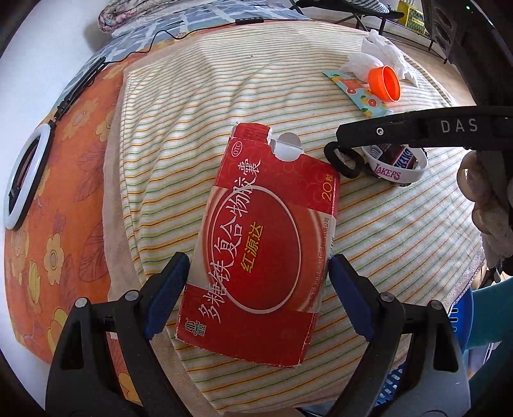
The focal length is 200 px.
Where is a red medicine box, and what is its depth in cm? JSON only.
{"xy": [253, 291], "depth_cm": 9.9}
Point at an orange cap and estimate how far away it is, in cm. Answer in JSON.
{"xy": [383, 81], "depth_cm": 16.7}
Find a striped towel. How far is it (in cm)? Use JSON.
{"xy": [414, 238], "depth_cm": 12.4}
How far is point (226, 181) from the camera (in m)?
0.118
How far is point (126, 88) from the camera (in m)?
0.211
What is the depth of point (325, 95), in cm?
18.1
